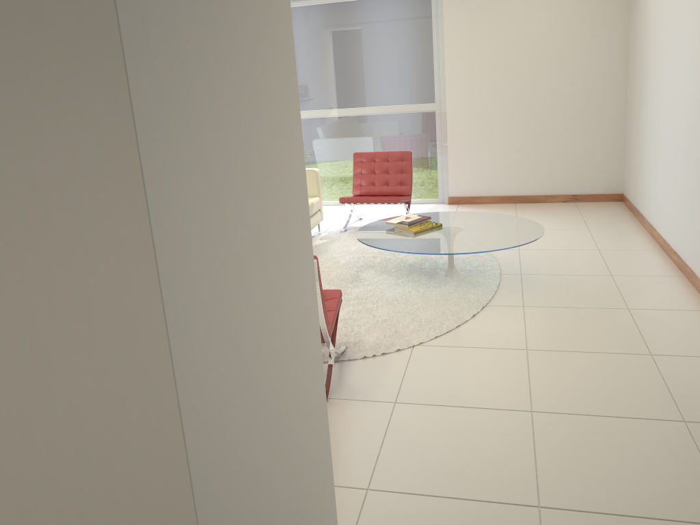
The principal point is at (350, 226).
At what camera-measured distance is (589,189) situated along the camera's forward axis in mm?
7289

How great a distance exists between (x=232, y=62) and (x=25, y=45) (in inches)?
16.9

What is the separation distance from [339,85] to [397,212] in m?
1.81

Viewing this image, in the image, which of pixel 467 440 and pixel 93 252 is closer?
pixel 93 252

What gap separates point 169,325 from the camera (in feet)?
3.45

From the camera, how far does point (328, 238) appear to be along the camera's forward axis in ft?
21.4

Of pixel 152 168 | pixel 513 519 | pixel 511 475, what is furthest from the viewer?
pixel 511 475

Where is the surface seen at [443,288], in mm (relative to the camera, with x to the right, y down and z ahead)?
(749, 489, 4820)

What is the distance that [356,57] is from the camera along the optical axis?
7614 millimetres

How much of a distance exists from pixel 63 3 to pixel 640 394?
3.19 metres

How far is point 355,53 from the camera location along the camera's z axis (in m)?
7.60

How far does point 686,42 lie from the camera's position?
4662mm

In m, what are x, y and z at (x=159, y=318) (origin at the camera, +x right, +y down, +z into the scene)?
(-0.33, 0.16, 1.04)

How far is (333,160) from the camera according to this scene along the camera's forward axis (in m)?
8.04

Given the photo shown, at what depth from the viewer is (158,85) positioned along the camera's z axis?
102 centimetres

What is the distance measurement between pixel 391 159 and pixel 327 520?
17.3ft

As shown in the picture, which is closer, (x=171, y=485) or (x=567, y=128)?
(x=171, y=485)

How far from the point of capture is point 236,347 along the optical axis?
1310 mm

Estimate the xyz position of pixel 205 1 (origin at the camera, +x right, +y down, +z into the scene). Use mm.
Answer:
(-283, -440, 1184)

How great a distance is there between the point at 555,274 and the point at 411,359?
187cm

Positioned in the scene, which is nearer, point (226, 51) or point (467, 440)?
point (226, 51)

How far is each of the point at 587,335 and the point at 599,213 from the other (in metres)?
3.30

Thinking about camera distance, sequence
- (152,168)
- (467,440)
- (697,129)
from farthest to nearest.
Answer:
(697,129)
(467,440)
(152,168)
